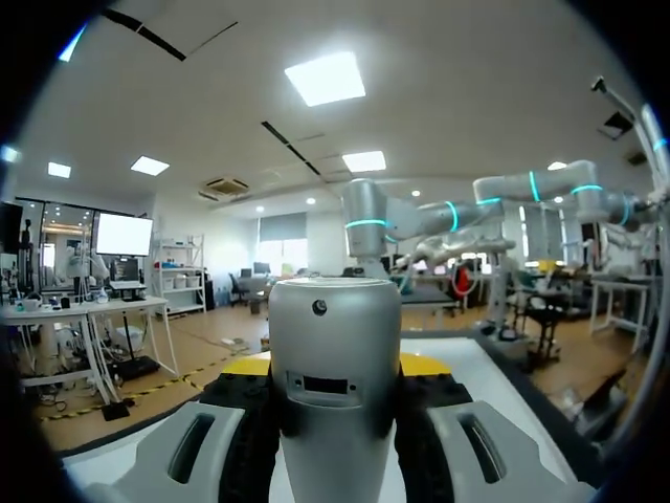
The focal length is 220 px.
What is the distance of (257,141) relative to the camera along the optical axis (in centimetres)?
247.0

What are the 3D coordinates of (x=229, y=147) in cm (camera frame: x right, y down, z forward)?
(-149.4, -151.8, 246.5)

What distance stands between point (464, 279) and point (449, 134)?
263.7cm

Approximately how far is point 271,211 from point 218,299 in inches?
101.86

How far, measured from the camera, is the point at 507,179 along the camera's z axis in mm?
543

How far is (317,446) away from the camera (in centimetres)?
6.3

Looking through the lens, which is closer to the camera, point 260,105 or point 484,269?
point 260,105

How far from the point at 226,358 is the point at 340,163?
3.195 meters

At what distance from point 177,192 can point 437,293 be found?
488.7cm

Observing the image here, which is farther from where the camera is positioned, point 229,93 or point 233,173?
point 233,173

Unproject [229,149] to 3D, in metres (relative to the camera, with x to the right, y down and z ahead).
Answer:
(-1.516, -1.511, 2.512)

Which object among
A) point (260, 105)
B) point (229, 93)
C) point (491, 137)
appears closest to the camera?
point (229, 93)

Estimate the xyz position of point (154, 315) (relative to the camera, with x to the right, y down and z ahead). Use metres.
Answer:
(-3.694, 1.129, 3.160)

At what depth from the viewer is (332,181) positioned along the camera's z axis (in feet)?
13.322

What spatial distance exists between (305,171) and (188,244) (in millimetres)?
2984

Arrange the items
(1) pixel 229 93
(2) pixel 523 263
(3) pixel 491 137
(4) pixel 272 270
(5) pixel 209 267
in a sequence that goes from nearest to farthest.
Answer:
(1) pixel 229 93
(3) pixel 491 137
(2) pixel 523 263
(5) pixel 209 267
(4) pixel 272 270

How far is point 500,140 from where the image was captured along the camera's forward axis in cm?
212.8

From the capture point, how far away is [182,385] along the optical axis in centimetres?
133.0

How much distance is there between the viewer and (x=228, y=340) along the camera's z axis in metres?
2.698

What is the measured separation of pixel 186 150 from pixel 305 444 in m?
3.430

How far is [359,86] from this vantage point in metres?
1.548

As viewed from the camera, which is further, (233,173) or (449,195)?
(449,195)

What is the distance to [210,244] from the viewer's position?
4.730 meters
